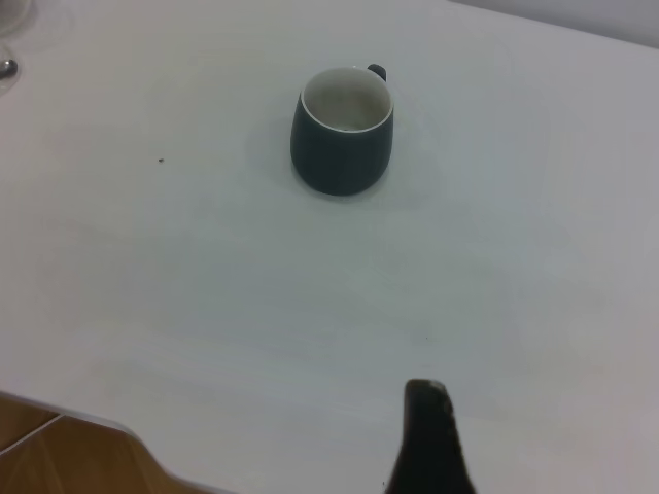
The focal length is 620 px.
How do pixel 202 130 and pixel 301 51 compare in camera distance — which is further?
pixel 301 51

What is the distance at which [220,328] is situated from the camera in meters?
0.515

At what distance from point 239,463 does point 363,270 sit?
192 mm

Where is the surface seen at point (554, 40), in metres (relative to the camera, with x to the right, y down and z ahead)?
(0.264, -0.243, 0.724)

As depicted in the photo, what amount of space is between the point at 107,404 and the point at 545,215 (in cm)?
41.7

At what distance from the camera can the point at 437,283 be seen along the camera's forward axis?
549 millimetres

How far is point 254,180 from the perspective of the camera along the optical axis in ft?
1.954

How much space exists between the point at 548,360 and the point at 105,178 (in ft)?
1.391

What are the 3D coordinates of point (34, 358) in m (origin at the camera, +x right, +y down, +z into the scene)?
(-0.225, 0.083, 0.493)

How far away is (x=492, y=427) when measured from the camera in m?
0.485

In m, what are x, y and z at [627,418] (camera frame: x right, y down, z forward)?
(0.238, 0.130, 0.495)

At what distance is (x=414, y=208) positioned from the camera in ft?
1.935

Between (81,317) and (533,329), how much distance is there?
37.4 centimetres

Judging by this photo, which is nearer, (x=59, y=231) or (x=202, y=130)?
(x=59, y=231)

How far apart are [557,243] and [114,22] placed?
523mm

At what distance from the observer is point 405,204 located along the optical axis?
1.940 feet

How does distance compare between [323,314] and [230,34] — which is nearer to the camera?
[323,314]

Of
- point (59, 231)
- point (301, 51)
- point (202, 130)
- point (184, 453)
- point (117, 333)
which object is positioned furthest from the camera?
point (301, 51)

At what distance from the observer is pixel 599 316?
21.30 inches

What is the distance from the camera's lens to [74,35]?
68.3 centimetres

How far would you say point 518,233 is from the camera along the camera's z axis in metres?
0.582

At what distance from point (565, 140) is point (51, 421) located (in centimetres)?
55.7

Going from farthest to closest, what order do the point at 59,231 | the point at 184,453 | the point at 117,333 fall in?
1. the point at 59,231
2. the point at 117,333
3. the point at 184,453
